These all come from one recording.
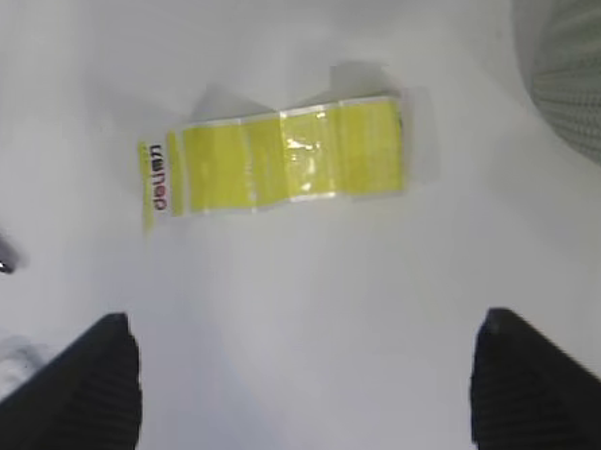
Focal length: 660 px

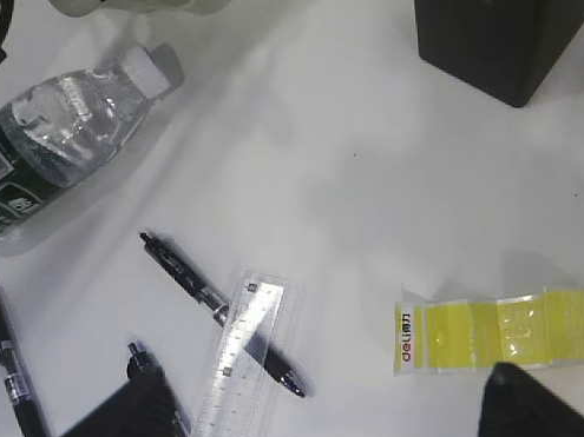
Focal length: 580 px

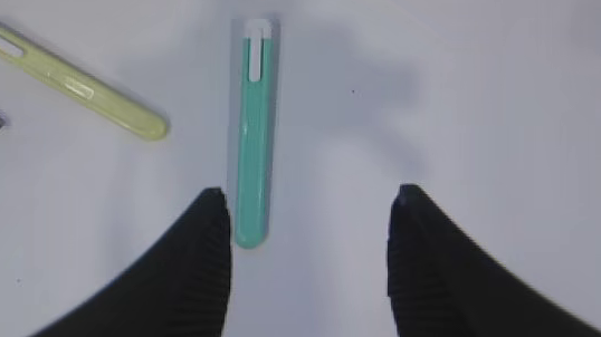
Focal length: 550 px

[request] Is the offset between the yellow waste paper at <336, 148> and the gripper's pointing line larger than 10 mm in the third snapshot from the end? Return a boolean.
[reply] true
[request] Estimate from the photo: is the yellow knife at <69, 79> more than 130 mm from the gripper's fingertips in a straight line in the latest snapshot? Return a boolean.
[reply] true
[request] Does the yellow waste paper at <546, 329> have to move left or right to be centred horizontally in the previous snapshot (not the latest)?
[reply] left
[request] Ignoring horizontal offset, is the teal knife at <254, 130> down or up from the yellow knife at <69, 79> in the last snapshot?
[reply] down
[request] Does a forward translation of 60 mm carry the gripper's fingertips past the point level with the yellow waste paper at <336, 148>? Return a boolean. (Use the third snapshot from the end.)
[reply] false
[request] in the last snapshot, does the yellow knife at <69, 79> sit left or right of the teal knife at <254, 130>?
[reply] left
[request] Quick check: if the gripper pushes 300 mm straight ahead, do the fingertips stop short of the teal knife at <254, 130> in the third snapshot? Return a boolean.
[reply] false
